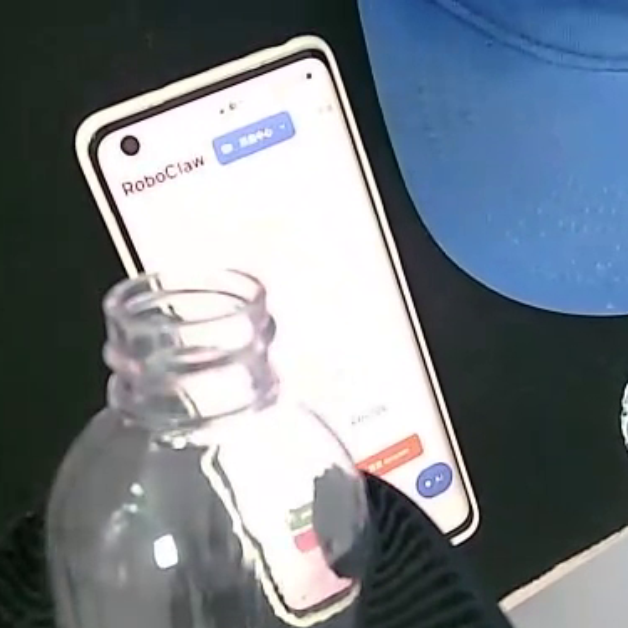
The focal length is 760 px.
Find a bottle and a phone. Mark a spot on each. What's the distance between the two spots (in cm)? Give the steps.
Bottle: at (190, 484), depth ≈ 10.8 cm
Phone: at (272, 220), depth ≈ 21.3 cm
Offset in the image plane ≈ 6.3 cm
Depth offset = 21.3 - 10.8 = 10.5 cm
Total distance = sqrt(offset in the image plane^2 + depth offset^2) = sqrt(6.3^2 + 10.5^2) = 12.2 cm
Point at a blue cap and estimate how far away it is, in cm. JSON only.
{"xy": [573, 134], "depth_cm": 21.9}
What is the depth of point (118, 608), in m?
0.109
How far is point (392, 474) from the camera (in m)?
0.237
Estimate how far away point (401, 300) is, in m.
0.230
